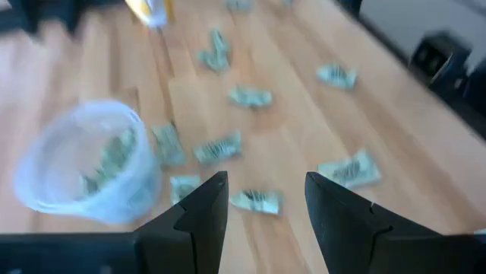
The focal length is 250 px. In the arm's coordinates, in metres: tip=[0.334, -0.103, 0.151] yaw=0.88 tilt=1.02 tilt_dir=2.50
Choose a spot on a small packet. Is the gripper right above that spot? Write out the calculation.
Small packet: pixel (255, 201)
Spot straight below the gripper: (270, 258)
Gap right in the image ≈ -0.011 m
Gap up in the image ≈ 0.052 m
Image right, in the arm's axes = (cos(yaw), sin(yaw)) = (cos(0.88), sin(0.88)) = (0.637, 0.771)
Image up, in the arm's axes = (-sin(yaw), cos(yaw)) = (-0.771, 0.637)
Move = gap right × image right + gap up × image up = -0.011 × (0.637, 0.771) + 0.052 × (-0.771, 0.637) = (-0.047, 0.025) m
Goal = tip + move = (0.334, -0.103) + (-0.047, 0.025) = (0.287, -0.078) m
Length of the move = √((-0.047)² + 0.025²) = 0.053 m
Lined up (within 0.02 m)? 0.053 ≥ 0.02, so no
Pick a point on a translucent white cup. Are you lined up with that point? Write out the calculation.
Translucent white cup: pixel (61, 158)
Spot straight below the gripper: (270, 258)
Gap right in the image ≈ -0.192 m
Gap up in the image ≈ 0.076 m
Image right, in the arm's axes = (cos(yaw), sin(yaw)) = (cos(0.88), sin(0.88)) = (0.637, 0.771)
Image up, in the arm's axes = (-sin(yaw), cos(yaw)) = (-0.771, 0.637)
Move = gap right × image right + gap up × image up = -0.192 × (0.637, 0.771) + 0.076 × (-0.771, 0.637) = (-0.181, -0.100) m
Goal = tip + move = (0.334, -0.103) + (-0.181, -0.100) = (0.153, -0.203) m
Length of the move = √((-0.181)² + (-0.100)²) = 0.207 m
Lined up (within 0.02 m)? 0.207 ≥ 0.02, so no
